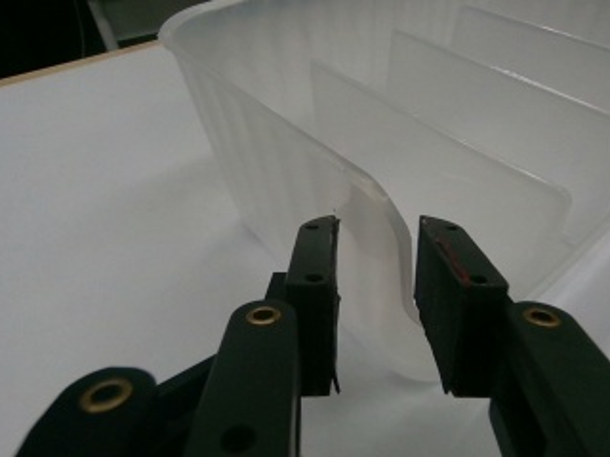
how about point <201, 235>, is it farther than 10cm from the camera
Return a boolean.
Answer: true
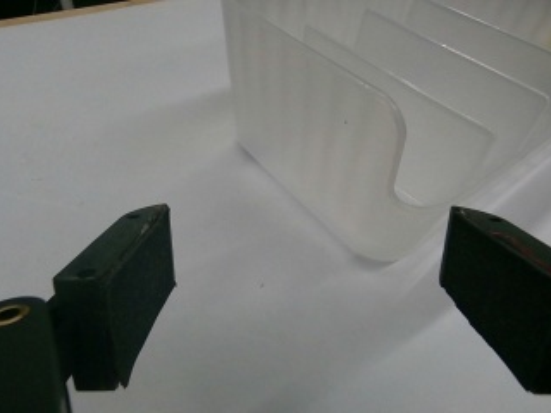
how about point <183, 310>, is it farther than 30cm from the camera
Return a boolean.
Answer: false
